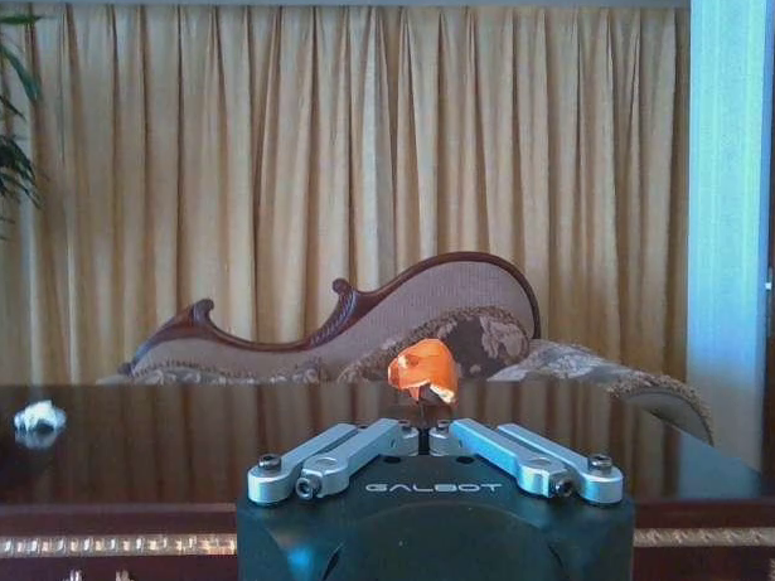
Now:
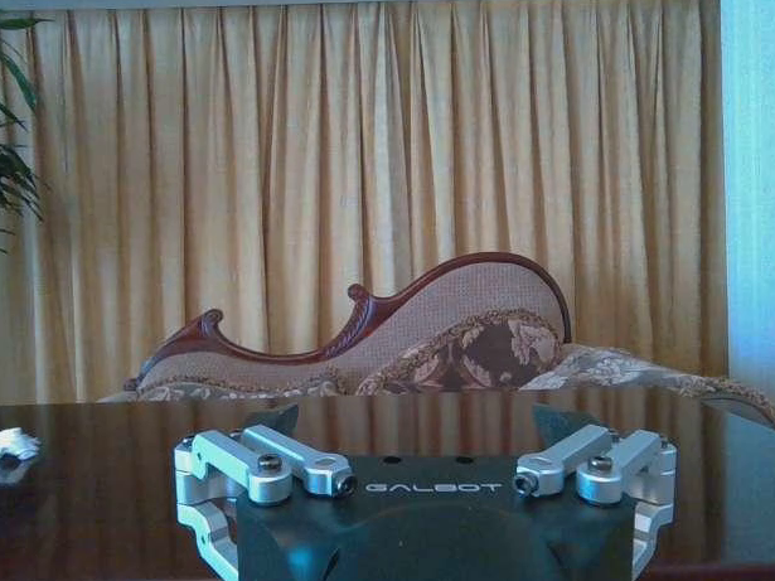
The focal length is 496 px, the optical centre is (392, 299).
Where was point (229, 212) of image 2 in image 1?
[222, 205]
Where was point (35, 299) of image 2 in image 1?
[32, 284]
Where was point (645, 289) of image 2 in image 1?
[615, 289]
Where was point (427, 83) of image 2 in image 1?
[415, 87]
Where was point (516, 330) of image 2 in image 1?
[486, 326]
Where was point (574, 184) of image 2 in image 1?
[551, 188]
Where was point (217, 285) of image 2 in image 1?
[208, 275]
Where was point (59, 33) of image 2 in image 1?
[58, 26]
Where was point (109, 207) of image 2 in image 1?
[104, 197]
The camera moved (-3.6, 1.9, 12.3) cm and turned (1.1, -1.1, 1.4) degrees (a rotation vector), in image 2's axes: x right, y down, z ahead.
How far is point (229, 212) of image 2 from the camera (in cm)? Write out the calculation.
Same point in image 1: (222, 205)
Lens distortion: small
Corrected for the turn = (222, 205) rotated by (-1.1, 1.1, -1.4) degrees = (231, 219)
Parallax in y = 219 - 212 = 7 px, too small to triangulate
Estimated depth ≈ 242.9 cm
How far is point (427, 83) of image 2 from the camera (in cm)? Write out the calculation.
Same point in image 1: (415, 87)
Lens distortion: small
Corrected for the turn = (415, 87) rotated by (-1.1, 1.1, -1.4) degrees = (419, 97)
Parallax in y = 97 - 83 = 14 px
Pixels from centre = 97 - 299 = -202 px
Depth = (focal length * move down - pixels from centre * move ahead) / parallax = (496 * 1.9 - (-202) * 12.3) / 14 = (942.4 - (-2484.6)) / 14 = 3427 / 14 = 244.8 cm
